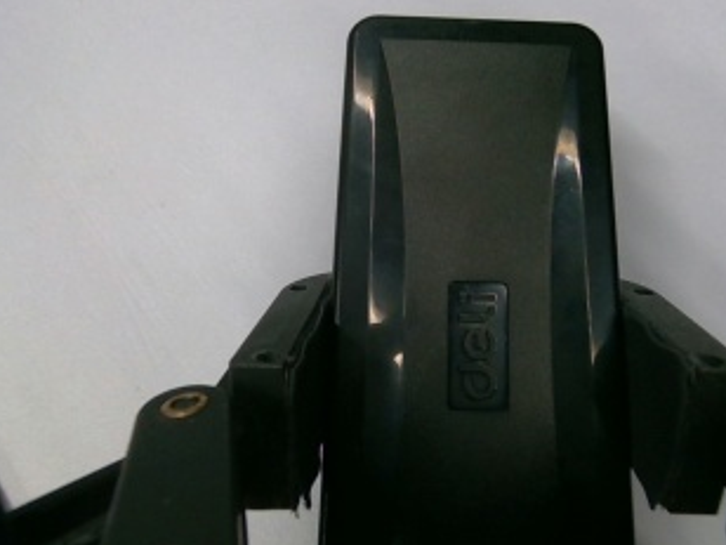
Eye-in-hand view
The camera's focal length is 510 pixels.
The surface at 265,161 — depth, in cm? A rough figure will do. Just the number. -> 14
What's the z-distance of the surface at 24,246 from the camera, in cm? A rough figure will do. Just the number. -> 15
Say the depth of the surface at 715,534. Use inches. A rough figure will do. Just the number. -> 4
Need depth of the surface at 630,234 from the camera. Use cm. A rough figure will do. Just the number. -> 12
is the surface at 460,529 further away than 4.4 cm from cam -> Yes
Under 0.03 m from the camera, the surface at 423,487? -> No
